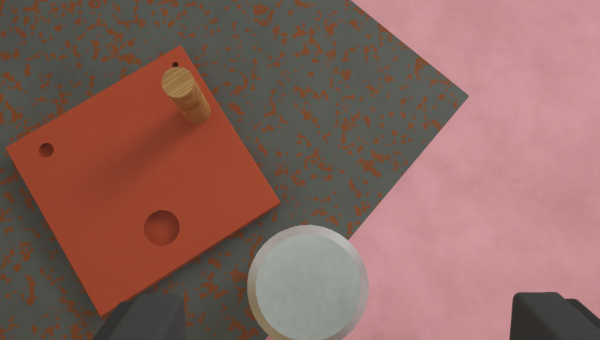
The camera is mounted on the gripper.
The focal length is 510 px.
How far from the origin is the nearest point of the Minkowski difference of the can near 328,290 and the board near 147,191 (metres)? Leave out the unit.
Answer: 0.021
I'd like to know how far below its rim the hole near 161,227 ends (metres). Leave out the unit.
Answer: 0.007
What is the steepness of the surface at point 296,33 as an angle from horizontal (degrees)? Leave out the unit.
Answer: 0
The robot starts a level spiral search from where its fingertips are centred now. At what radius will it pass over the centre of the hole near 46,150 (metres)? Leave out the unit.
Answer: 0.198
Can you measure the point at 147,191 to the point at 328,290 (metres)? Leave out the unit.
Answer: 0.173
